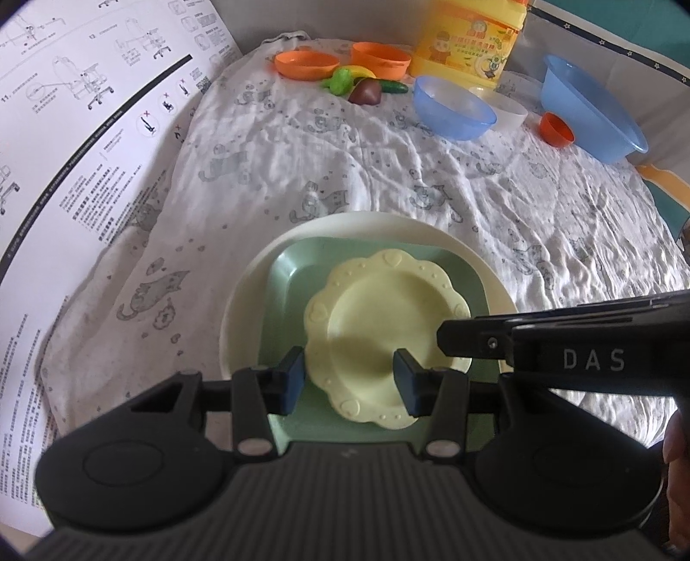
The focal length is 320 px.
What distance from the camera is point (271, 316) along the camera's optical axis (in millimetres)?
183

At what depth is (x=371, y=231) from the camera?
0.226m

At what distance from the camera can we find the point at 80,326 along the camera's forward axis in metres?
0.175

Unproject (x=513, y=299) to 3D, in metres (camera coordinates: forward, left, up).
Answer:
(0.230, -0.132, -0.018)

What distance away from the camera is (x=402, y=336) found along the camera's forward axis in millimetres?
170

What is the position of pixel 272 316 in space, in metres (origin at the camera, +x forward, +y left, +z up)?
(0.185, 0.044, -0.023)

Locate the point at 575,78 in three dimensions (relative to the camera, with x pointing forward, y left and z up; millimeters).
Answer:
(476, -509, 444)

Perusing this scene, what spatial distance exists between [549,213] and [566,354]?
0.962ft

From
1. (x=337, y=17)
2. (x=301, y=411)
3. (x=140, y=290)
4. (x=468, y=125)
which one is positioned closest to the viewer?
(x=301, y=411)

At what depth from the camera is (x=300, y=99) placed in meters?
0.343

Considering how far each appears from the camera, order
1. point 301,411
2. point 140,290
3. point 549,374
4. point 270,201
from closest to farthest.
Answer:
point 549,374
point 301,411
point 140,290
point 270,201

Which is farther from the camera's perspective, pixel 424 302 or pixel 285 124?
pixel 285 124

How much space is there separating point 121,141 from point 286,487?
338mm

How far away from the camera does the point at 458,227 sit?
0.264 metres

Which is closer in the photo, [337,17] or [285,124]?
[285,124]

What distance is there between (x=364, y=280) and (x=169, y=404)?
0.116 metres

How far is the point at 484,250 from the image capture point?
0.248 metres

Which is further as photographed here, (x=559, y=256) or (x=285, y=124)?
(x=285, y=124)

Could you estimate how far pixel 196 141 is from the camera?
0.914ft

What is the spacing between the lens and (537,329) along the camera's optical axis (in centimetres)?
9.0

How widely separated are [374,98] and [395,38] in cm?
28.6

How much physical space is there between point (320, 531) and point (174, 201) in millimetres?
267

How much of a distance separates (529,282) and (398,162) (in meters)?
0.168
